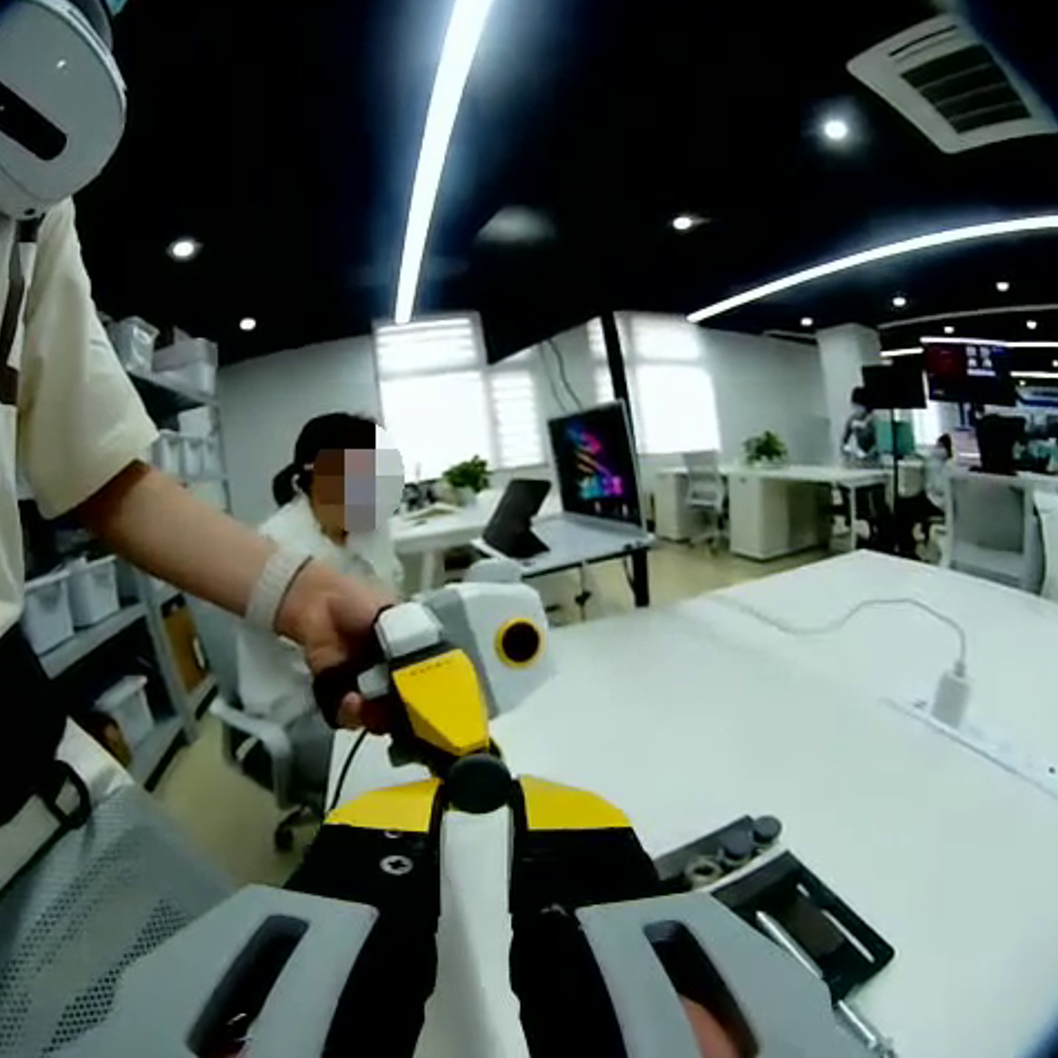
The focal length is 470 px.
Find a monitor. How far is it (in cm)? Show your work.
Position in the image: (594, 458)
Opposite edges: (586, 412), (606, 519)
Span in pixels = √((606 - 586)² + (519 - 412)²) = 109 px
Real span ≈ 22.1 cm
Depth = focal length × real span / span in pixels = 470 × 22.1 / 109 = 95.3 cm
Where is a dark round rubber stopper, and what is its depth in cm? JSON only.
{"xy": [476, 785], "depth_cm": 11.8}
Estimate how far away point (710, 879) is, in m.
0.188
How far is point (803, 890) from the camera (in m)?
0.185
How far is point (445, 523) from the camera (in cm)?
241.8
